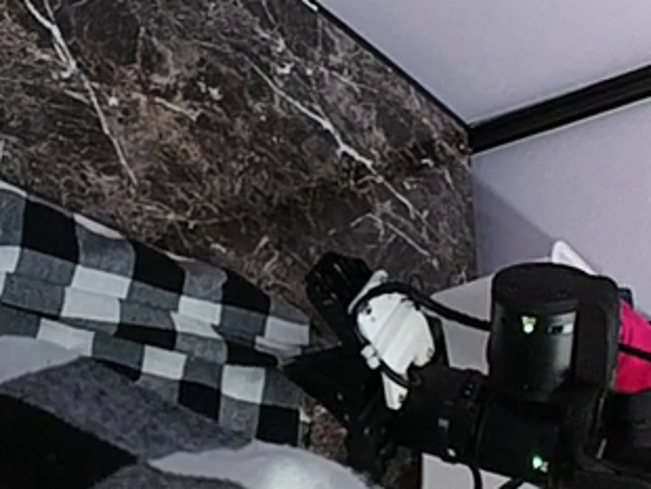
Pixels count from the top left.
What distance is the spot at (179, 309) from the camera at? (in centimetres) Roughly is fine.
47 cm or so.

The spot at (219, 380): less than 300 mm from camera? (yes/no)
no

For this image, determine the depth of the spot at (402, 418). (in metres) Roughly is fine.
Estimated at 0.43 m.

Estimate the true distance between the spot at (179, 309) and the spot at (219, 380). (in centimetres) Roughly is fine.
Looks like 7 cm.

